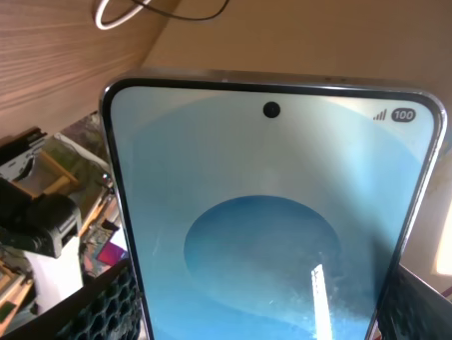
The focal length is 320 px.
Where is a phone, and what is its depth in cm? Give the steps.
Position in the image: (273, 164)
Edge pixels: (121, 205), (418, 205)
Size in the image = 418 - 121 = 297 px
Real size ≈ 7.1 cm
Distance from the camera = focal length × real size / size in the image = 320 × 7.1 / 297 = 7.6 cm
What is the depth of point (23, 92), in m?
0.451
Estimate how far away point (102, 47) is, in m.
0.581
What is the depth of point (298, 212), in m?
0.077
